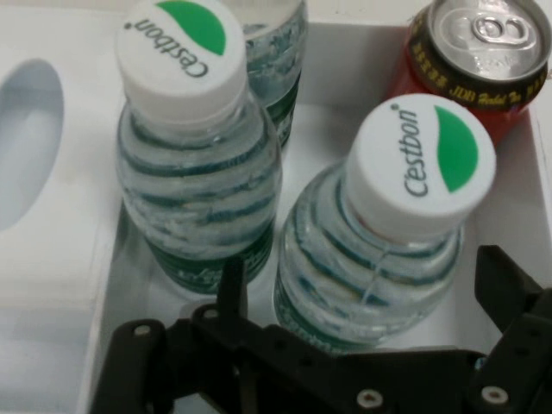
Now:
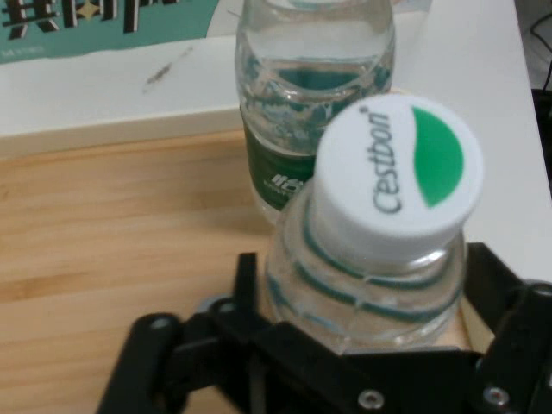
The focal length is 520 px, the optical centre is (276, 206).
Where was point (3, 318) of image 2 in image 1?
out of view
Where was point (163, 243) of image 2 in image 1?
out of view
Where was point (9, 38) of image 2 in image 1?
out of view
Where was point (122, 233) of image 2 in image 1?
out of view
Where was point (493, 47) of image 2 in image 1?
out of view
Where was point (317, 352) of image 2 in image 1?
on the gripper
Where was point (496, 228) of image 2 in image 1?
out of view
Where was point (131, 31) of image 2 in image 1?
out of view
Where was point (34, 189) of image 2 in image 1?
out of view
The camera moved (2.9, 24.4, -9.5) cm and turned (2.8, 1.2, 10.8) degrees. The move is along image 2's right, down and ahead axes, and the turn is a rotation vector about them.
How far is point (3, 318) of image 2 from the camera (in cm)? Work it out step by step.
Match in image 1: out of view, so can't triangulate
Depth by eye: about 27.4 cm
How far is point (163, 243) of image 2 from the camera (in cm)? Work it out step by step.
Match in image 1: out of view, so can't triangulate
Depth by eye: about 28.9 cm
